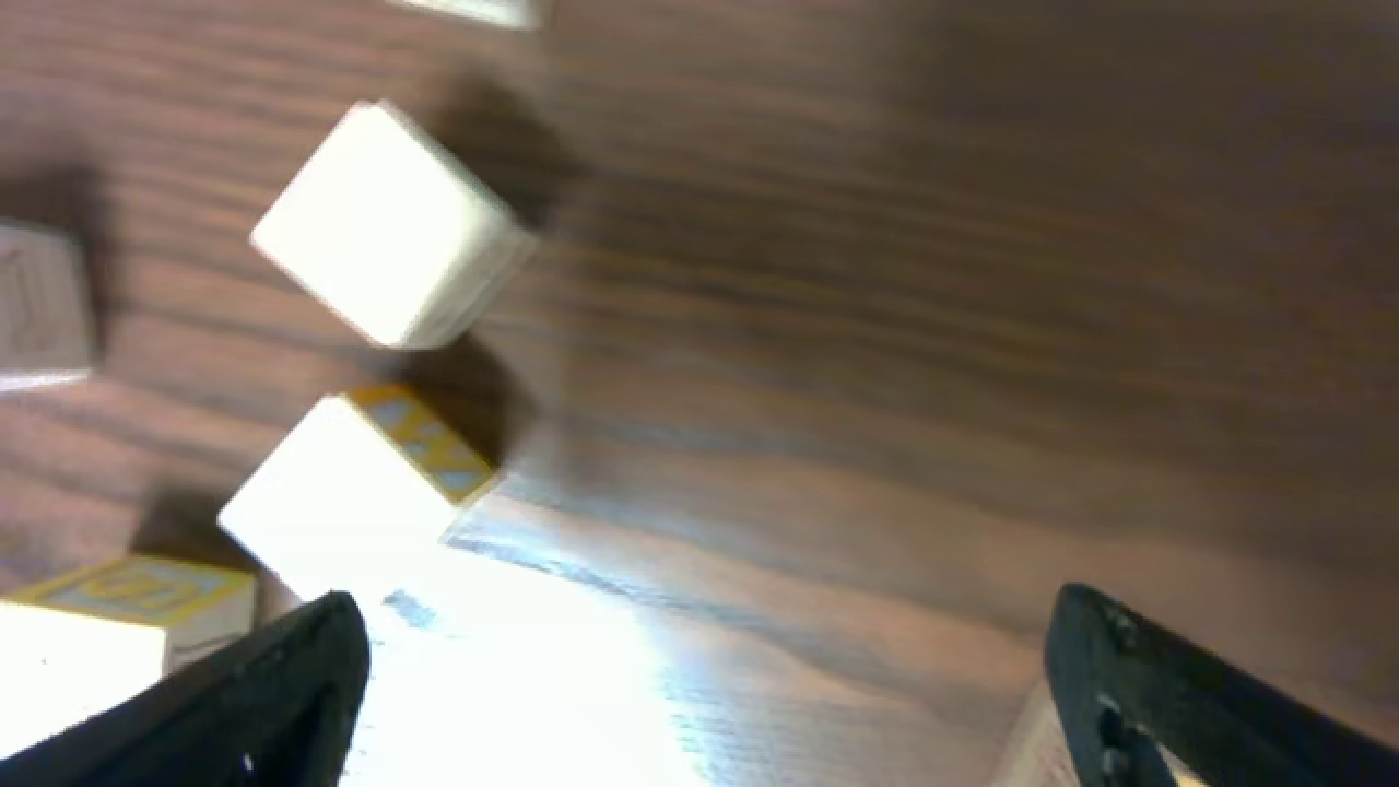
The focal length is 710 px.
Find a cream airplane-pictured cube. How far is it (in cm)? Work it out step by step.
Pixel: (385, 228)
Endpoints: (306, 162), (484, 307)
Span in the image = √((484 − 306)² + (307 − 162)²) = 230 px
Real span ≈ 4.0 cm
Depth = focal length × real span ÷ span in the image = 710 × 4.0 ÷ 230 = 12.3 cm
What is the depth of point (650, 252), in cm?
15.0
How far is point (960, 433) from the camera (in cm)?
15.2
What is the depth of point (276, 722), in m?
0.077
